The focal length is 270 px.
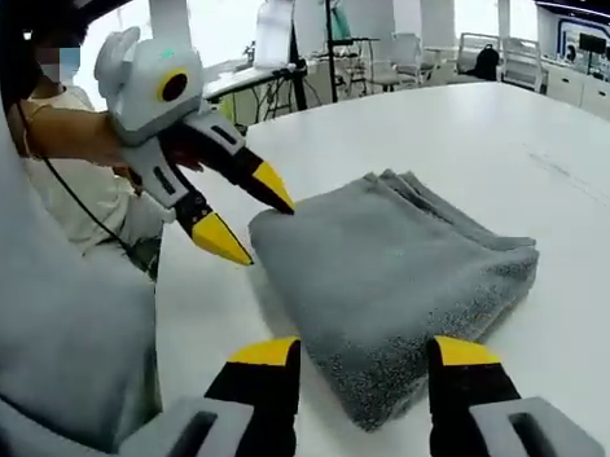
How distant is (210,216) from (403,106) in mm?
582

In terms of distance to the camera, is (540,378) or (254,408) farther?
(540,378)

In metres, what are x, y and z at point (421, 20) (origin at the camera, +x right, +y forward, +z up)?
(1.558, 2.902, 3.094)

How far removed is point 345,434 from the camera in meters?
0.134

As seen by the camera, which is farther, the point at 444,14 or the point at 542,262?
the point at 444,14

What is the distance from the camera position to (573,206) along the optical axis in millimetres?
218

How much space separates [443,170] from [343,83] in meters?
2.228

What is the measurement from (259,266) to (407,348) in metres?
0.179

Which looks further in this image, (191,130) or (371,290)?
(191,130)

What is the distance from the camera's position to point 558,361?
0.374 feet

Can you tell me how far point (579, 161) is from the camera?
287 mm

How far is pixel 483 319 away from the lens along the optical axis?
0.122 metres

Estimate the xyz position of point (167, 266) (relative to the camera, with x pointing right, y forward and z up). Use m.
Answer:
(-0.167, 0.299, -0.045)

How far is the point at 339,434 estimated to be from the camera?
13.4 centimetres

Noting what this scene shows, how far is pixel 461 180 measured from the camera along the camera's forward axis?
309mm

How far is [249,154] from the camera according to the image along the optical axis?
0.750ft

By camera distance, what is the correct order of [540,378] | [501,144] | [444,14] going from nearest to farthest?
1. [540,378]
2. [501,144]
3. [444,14]

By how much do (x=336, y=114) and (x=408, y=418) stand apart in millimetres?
621

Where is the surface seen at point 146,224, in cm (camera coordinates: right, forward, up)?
(-56.2, 85.3, 0.8)

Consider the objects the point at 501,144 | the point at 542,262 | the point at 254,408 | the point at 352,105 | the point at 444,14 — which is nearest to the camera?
the point at 254,408

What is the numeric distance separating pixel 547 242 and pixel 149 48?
1.276ft

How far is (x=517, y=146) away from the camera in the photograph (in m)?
0.354

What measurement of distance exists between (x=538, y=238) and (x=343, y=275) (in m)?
0.210
